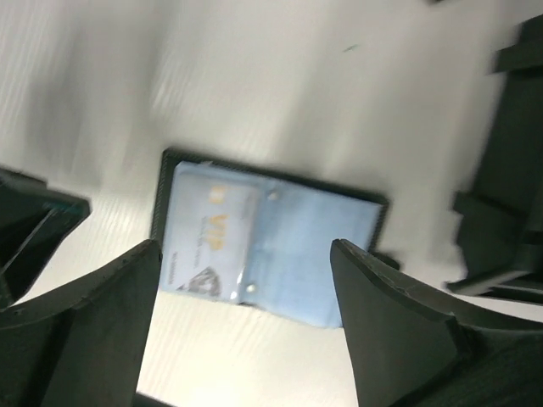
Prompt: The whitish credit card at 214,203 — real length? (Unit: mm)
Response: 85

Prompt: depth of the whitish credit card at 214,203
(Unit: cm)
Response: 24.8

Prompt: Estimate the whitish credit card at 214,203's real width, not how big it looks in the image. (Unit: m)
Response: 0.057

